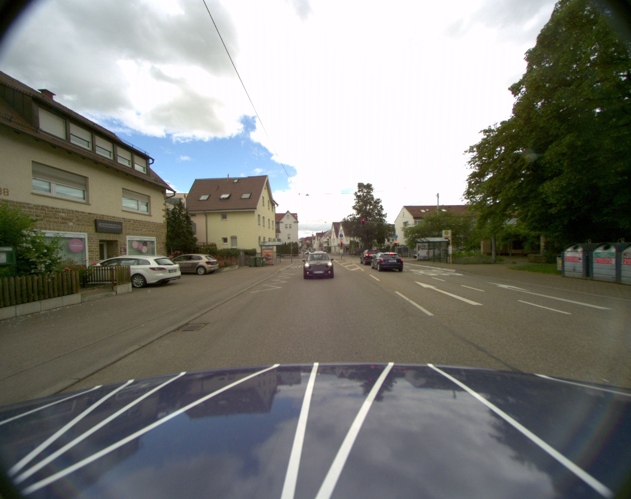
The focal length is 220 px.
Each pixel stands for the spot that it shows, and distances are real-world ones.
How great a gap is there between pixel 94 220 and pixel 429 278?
20072 millimetres

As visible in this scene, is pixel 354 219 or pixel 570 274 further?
pixel 354 219

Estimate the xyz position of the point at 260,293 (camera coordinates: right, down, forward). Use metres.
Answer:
(-2.36, 1.77, 9.33)

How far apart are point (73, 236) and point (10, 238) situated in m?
7.52

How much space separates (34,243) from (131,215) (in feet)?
33.5

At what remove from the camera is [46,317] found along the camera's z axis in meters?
6.01

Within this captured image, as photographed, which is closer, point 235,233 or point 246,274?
point 246,274

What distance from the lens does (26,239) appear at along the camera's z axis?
589cm

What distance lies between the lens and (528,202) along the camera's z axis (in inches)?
565

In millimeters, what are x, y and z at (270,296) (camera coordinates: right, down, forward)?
(-1841, 1749, 8813)

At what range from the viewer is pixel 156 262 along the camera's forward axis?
34.3 ft

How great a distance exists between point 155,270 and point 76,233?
5.70 metres

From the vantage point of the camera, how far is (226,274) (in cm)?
1643

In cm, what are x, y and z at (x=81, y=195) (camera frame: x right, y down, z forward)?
(-1278, -309, 1205)

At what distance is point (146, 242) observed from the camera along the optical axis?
16.2m

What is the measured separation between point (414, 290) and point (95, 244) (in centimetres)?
1705

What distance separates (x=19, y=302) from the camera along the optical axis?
5646 mm

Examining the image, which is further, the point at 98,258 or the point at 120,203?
the point at 120,203

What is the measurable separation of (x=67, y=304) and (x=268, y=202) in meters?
28.9

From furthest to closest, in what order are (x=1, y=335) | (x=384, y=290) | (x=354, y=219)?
(x=354, y=219), (x=384, y=290), (x=1, y=335)

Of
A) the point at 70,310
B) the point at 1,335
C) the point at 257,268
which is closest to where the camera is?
the point at 1,335

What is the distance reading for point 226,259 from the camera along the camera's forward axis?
20.4 metres

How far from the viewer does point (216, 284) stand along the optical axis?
38.7ft
